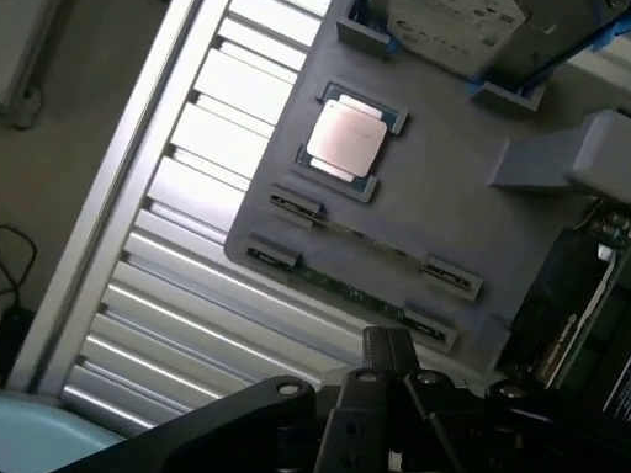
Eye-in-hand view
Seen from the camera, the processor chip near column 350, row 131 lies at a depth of 11.9 inches.
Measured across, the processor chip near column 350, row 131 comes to 1.7 inches.
